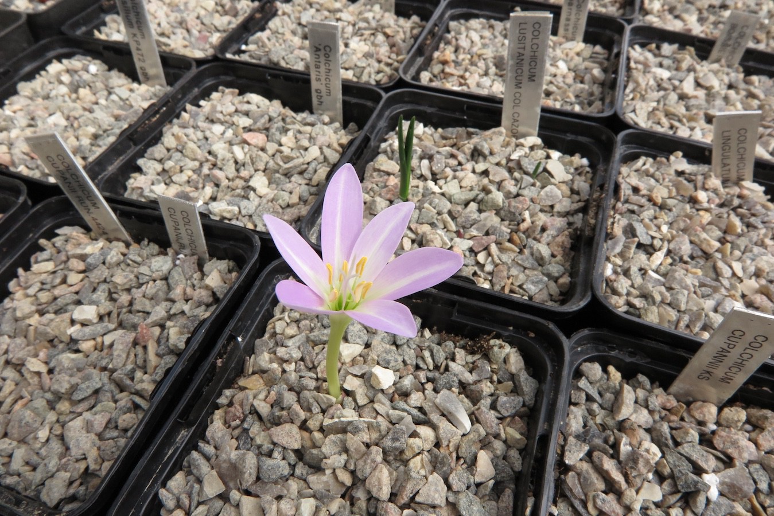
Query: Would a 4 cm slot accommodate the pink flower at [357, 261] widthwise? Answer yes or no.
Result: no
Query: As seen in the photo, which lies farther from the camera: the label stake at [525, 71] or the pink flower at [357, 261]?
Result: label stake
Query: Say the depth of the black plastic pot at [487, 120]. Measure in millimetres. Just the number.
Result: 344
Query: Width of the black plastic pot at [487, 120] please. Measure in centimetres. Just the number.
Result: 11.3
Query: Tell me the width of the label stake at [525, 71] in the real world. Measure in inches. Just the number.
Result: 0.6
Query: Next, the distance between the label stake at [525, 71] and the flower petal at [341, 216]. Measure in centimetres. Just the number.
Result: 14.0
